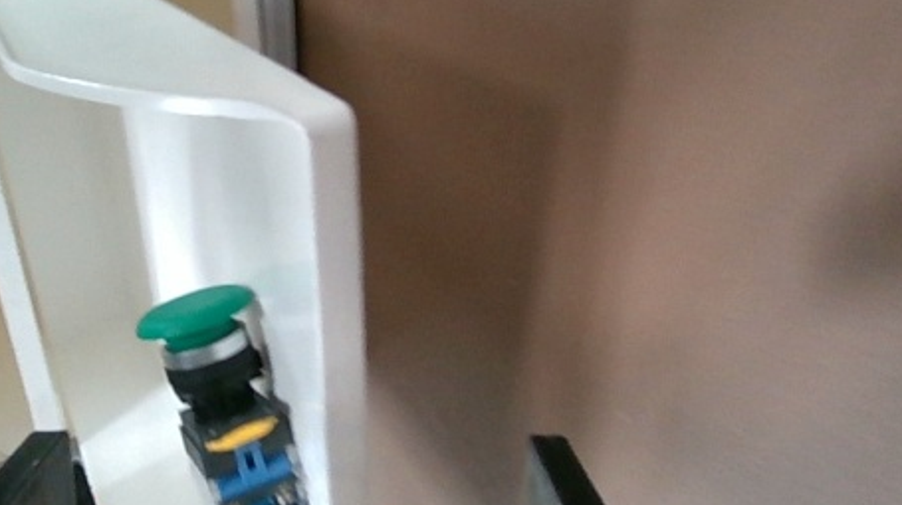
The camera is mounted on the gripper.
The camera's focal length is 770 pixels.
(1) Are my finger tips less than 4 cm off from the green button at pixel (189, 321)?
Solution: No.
